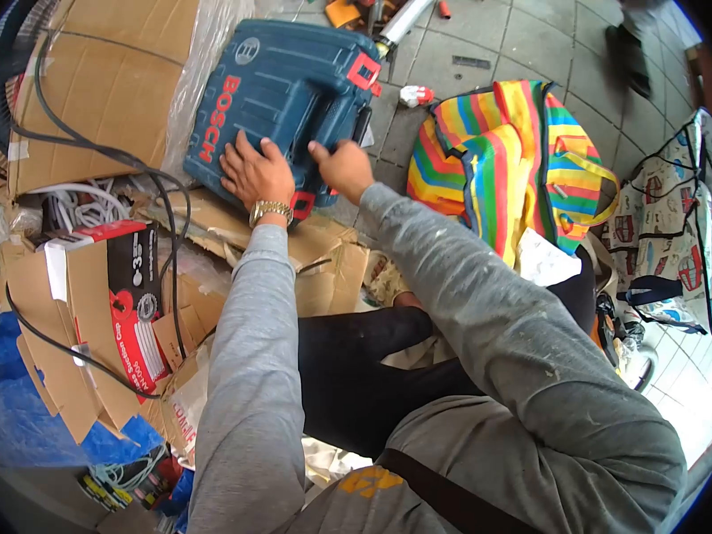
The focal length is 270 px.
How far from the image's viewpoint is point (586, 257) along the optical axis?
0.459 m

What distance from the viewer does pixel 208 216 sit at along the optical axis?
477mm

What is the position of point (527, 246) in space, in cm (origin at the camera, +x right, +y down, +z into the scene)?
(32.3, -3.7, 44.1)

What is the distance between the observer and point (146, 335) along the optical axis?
0.421m

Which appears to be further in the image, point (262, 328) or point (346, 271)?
point (346, 271)

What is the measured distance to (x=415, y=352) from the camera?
758 millimetres

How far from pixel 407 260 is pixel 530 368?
0.594 feet

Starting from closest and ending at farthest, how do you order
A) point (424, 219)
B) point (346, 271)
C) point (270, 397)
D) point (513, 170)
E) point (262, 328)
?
point (270, 397), point (262, 328), point (424, 219), point (513, 170), point (346, 271)

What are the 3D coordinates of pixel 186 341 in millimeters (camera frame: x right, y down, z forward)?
(-293, 132, 398)

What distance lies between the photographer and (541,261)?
437 millimetres

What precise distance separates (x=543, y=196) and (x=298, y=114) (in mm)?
503

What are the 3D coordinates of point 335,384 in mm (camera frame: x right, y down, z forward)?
(-34, 203, 443)

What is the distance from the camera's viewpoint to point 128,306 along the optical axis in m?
0.364

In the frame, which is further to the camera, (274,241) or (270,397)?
(274,241)

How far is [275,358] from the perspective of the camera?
10.25 inches

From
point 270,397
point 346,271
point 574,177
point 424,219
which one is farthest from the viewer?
point 346,271

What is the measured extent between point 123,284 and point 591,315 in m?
0.919

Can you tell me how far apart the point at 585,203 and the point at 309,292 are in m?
0.627

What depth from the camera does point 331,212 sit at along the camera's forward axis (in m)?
0.733

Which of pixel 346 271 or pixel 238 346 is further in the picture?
pixel 346 271

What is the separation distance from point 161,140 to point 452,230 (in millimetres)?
556

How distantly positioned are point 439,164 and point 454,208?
0.082 meters

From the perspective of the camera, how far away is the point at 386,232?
332mm
